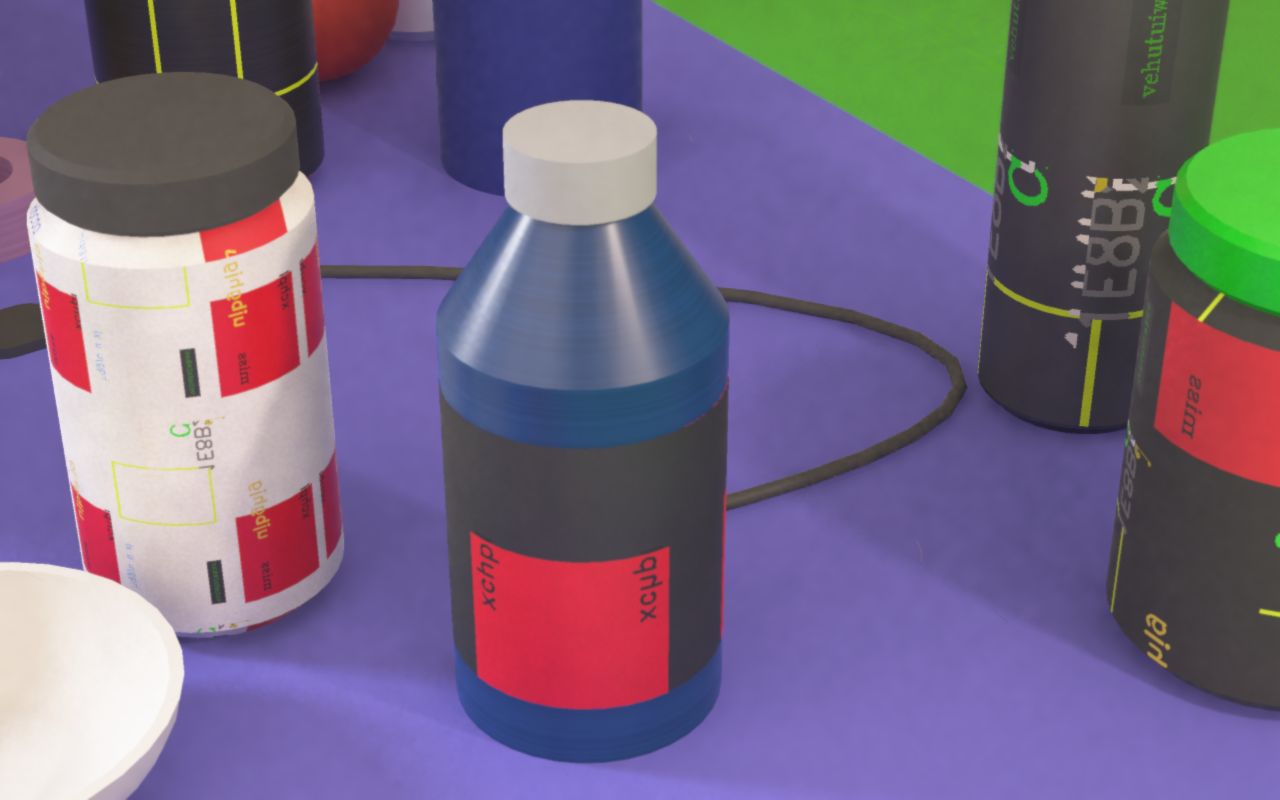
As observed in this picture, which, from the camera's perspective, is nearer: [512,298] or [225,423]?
[512,298]

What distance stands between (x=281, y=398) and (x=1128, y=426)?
18.9cm

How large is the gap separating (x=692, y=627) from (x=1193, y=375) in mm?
117

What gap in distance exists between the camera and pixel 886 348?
24.30 inches

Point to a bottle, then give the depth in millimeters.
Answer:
(584, 451), 422 millimeters

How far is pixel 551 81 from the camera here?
2.236 feet

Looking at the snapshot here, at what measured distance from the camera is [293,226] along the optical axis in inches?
18.14

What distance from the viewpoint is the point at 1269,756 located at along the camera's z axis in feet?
1.52

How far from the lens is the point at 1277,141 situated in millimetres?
468

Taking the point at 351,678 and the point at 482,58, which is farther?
the point at 482,58

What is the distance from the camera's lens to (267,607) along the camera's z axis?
19.49 inches

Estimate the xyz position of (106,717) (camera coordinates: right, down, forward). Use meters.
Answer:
(-0.115, 0.068, 0.465)

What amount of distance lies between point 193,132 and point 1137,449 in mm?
215

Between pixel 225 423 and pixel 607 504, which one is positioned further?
pixel 225 423

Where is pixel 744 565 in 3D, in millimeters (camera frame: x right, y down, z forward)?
(25, 40, 525)

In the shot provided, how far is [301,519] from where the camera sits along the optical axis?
0.49m

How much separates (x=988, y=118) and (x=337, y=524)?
2451mm

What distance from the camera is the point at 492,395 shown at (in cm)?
42.2
